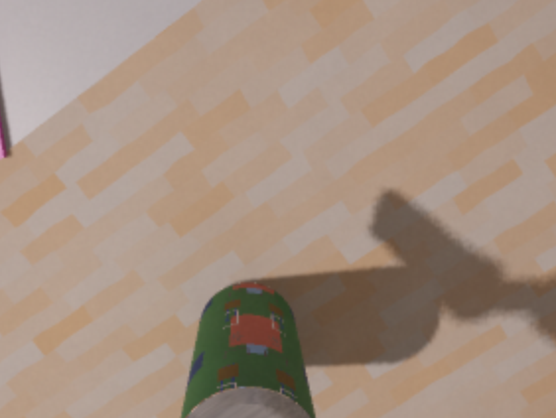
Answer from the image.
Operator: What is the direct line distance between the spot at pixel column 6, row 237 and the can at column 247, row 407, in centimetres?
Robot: Around 18.8cm.
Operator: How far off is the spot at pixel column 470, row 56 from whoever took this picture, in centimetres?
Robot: Around 32.8cm.
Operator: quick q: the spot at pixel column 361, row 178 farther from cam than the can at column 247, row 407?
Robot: yes
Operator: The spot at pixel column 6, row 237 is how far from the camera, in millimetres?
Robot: That's 331mm.
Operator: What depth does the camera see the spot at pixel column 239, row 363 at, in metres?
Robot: It's about 0.234m away.
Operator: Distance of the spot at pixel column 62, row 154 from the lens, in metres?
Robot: Estimated at 0.325m.
